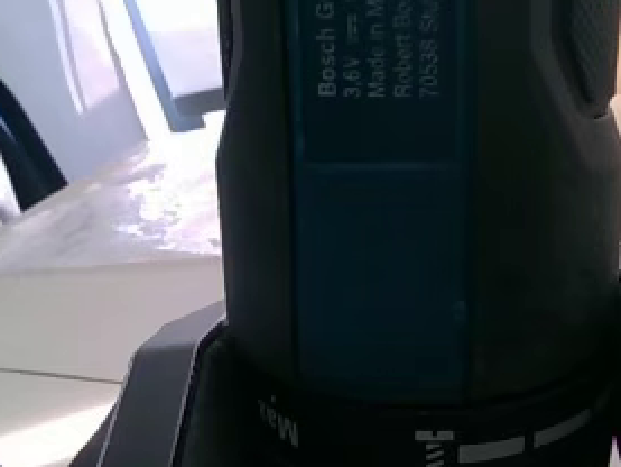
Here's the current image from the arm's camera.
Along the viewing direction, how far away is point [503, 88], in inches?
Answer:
2.6 inches
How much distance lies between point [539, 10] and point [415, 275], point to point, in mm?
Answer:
22 millimeters
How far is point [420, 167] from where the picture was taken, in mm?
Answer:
67 millimeters
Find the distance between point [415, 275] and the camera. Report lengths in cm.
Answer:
7.0 centimeters
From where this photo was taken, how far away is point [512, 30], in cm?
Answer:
6.4 centimeters
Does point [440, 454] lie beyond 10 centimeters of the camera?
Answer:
nope
